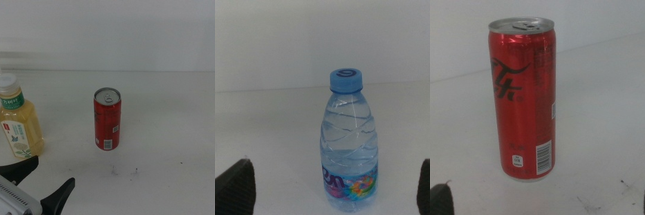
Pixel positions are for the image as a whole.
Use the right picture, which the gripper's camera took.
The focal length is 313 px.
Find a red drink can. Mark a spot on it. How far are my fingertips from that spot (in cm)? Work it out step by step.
Where the fingertips would meet: at (547, 206), depth ≈ 11.9 cm
Red drink can: at (522, 98), depth ≈ 26.3 cm
Ahead = object depth - fingertip depth = 26.3 - 11.9 = 14.4 cm
Right of the fingertips ≈ -1.7 cm
Down from the fingertips ≈ -5.3 cm
Distance = √(ahead² + right² + down²) = √(14.4² + (-1.7)² + (-5.3)²) = 15.4 cm
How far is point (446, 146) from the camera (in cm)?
38.1
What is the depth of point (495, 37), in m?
0.245
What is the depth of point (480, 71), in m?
0.587
